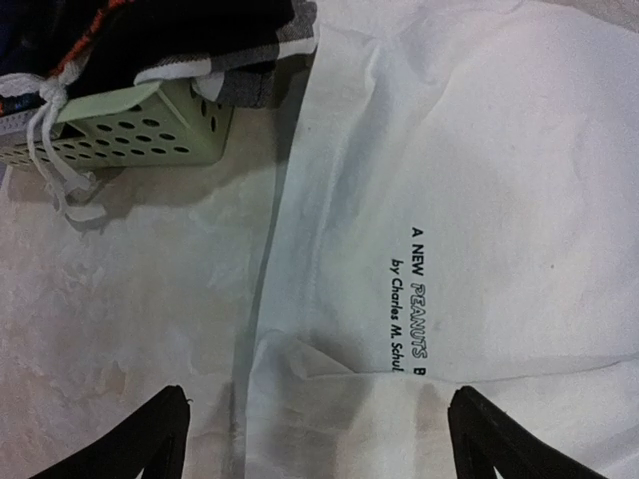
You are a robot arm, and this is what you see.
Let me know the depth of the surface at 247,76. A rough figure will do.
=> 14 centimeters
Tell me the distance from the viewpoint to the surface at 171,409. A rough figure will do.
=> 8 centimeters
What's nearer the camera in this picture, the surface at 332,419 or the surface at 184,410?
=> the surface at 184,410
